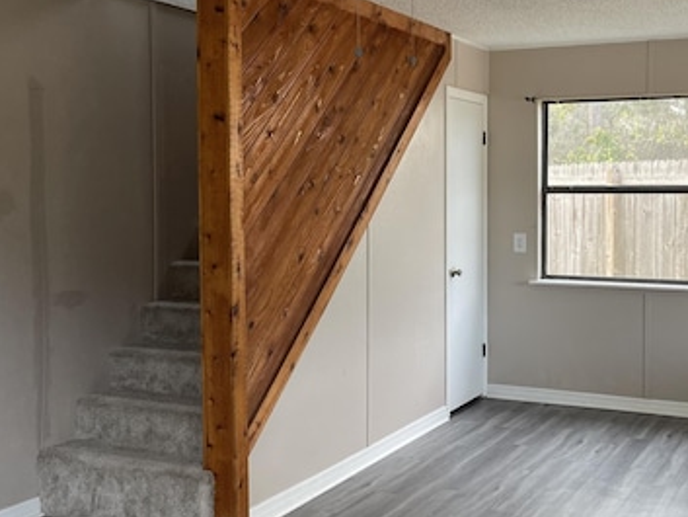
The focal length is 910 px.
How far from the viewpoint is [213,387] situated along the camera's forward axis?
4.00m

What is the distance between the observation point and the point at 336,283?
4.70 m

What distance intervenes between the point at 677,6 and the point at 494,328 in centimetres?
269

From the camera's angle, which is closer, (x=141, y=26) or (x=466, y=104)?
(x=141, y=26)

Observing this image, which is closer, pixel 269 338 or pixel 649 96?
pixel 269 338

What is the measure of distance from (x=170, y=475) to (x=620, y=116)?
3.79 metres

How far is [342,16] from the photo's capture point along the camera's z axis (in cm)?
469

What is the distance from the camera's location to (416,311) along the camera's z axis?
563 centimetres

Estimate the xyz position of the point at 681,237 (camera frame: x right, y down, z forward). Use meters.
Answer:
(2.25, -0.14, 5.88)

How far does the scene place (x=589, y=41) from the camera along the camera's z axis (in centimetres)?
599

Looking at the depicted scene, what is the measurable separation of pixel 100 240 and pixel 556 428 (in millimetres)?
2996

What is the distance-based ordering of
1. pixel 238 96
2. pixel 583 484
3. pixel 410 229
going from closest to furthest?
pixel 238 96 → pixel 583 484 → pixel 410 229

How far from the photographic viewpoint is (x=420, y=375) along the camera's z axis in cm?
569

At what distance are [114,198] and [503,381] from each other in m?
3.19

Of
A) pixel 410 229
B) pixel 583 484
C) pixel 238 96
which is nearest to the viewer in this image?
pixel 238 96

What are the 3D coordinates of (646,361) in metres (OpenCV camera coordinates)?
(2.04, 0.70, 5.98)

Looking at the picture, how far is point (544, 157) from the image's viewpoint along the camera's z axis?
6343 millimetres

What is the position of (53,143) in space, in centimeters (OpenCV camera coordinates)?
(-133, -53, 436)

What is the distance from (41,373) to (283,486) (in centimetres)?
123

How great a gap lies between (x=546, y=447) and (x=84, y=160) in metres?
3.00

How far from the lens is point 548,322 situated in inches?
249

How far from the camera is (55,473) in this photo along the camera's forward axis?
14.2ft

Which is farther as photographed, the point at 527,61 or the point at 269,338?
the point at 527,61
